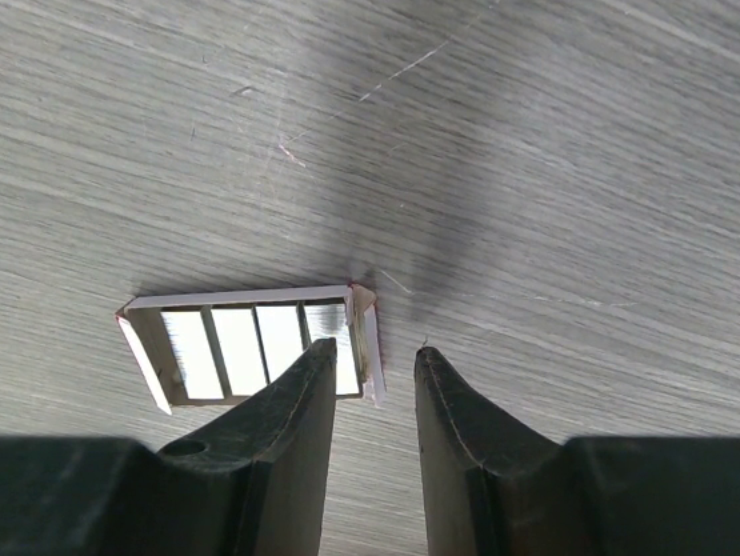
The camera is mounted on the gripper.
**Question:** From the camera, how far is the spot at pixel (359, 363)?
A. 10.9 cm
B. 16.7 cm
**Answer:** B

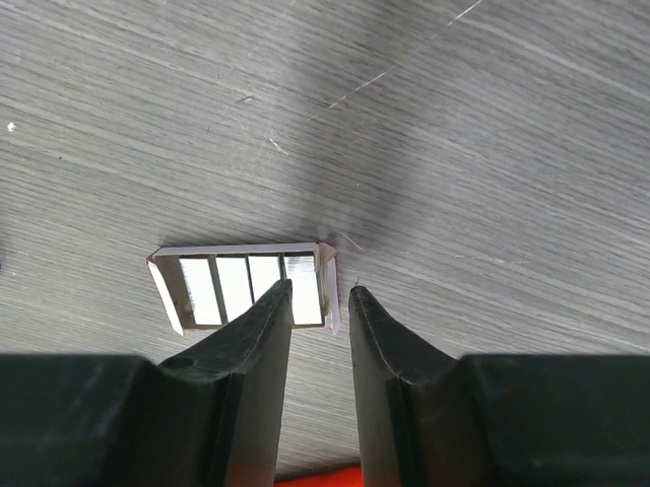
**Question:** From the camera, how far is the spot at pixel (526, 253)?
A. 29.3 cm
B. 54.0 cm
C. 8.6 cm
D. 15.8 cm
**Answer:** D

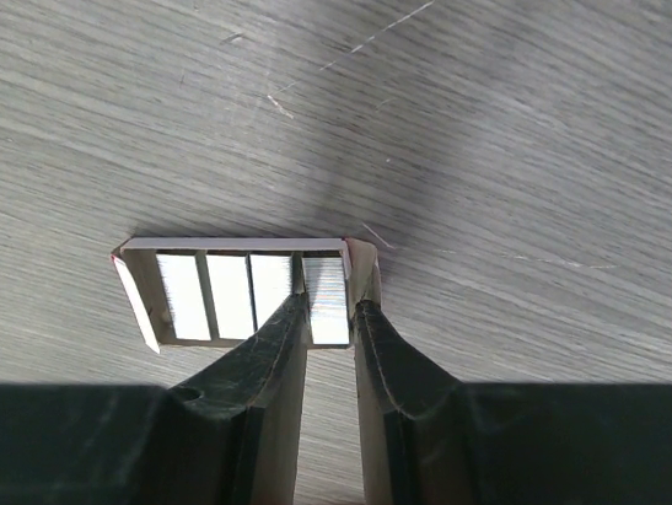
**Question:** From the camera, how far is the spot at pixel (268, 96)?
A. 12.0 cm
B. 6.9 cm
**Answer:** A

